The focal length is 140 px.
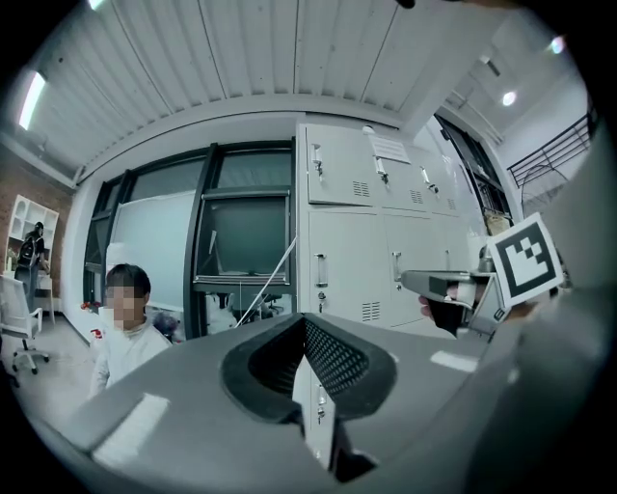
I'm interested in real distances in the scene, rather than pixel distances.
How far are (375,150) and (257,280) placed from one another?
114.0cm

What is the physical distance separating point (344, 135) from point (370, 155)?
15.8 centimetres

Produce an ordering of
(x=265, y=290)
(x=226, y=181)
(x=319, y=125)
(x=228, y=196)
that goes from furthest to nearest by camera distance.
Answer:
1. (x=226, y=181)
2. (x=228, y=196)
3. (x=265, y=290)
4. (x=319, y=125)

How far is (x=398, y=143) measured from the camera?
2.010 feet

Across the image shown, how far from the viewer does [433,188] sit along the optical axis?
567mm

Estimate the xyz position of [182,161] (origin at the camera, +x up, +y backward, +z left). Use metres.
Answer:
(1.076, -1.348, 1.577)

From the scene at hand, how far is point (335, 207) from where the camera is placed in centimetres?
50.5

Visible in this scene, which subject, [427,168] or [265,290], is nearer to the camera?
[427,168]

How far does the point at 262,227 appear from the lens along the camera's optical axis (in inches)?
50.98

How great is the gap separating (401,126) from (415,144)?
26.9 centimetres

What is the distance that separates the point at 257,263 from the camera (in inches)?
49.73

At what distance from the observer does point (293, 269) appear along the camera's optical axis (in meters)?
1.130

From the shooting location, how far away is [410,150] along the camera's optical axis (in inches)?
24.18

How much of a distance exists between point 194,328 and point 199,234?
821 millimetres

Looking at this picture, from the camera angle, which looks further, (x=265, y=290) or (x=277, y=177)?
(x=277, y=177)

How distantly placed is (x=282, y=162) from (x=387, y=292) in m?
1.586

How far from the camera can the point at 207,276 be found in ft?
3.486

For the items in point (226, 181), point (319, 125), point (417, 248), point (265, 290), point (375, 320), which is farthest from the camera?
point (226, 181)

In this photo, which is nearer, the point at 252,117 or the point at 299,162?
the point at 299,162

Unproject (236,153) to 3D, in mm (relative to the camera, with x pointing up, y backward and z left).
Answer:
(1094, -1451, 833)

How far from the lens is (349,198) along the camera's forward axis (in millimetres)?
510

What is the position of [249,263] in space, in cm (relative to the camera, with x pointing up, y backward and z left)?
(-15.9, -126.2, 52.6)

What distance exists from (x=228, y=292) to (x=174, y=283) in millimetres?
651
